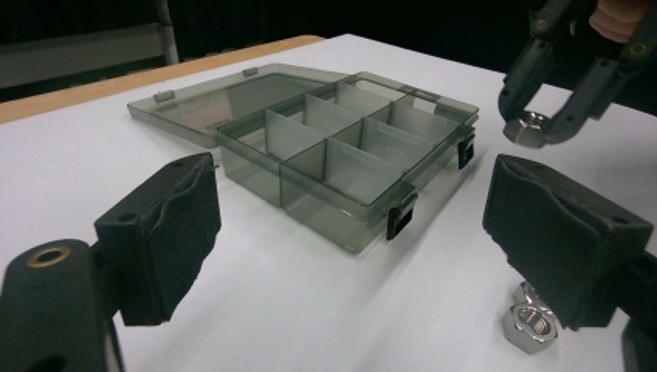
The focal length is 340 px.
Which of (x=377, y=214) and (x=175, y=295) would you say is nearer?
(x=175, y=295)

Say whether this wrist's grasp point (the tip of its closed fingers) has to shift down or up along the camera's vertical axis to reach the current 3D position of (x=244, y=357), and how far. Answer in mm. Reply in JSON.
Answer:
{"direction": "down", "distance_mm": 77}

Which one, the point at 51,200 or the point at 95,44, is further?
the point at 95,44

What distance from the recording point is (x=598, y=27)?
0.215 m

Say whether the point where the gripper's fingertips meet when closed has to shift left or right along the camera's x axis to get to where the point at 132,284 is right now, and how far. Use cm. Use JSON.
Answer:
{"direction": "left", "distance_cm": 5.0}

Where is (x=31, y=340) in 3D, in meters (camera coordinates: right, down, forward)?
(-0.042, 0.022, 0.047)

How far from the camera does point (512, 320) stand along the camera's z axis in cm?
17.2

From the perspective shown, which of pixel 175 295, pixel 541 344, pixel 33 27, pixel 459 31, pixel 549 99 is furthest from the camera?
pixel 33 27

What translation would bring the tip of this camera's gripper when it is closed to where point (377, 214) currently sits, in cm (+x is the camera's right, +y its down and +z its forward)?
(1.8, 1.4, 8.0)

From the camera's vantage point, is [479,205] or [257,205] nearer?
[257,205]

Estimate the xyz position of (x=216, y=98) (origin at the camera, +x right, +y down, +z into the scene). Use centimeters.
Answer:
(-12.5, -9.8, 37.3)

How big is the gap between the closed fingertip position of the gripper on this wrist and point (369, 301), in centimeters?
9.6

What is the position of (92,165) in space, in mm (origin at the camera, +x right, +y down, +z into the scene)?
(-185, -17, 261)

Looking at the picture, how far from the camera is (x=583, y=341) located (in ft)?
0.575

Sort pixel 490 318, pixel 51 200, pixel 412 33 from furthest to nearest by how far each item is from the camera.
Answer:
pixel 412 33, pixel 51 200, pixel 490 318

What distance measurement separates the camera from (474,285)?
19.9cm

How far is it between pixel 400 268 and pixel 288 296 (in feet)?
0.228

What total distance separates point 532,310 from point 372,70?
44.1cm

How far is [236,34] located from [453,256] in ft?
9.612

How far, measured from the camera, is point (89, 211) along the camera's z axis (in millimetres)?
220

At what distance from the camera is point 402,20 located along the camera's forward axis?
102.9 cm

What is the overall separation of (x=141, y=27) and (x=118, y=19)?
0.390 metres

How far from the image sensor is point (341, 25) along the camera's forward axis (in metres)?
1.309

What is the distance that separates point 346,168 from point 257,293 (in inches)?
4.21

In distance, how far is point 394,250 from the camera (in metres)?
0.217

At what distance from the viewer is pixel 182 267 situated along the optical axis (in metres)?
0.080

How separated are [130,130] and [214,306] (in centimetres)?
21.4
